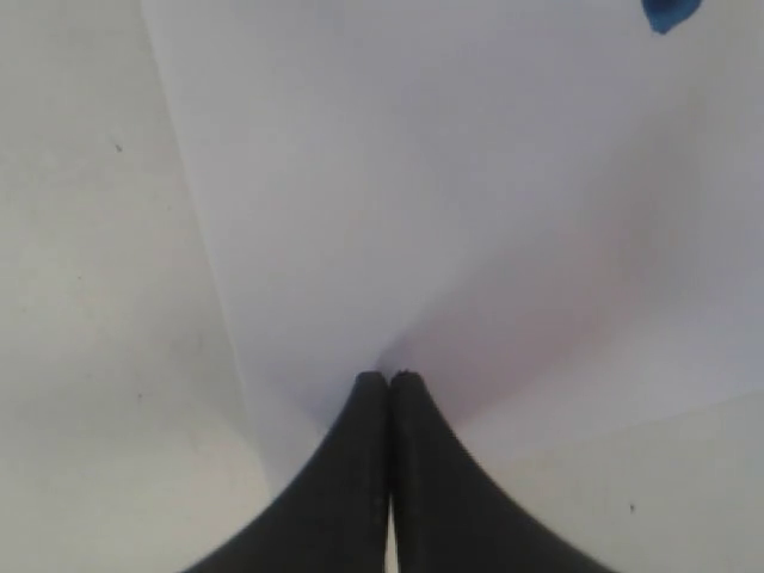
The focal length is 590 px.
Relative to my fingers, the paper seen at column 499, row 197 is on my right.
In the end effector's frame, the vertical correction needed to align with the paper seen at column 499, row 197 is 41 mm up.
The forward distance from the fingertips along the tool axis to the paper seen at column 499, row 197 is 20 mm.
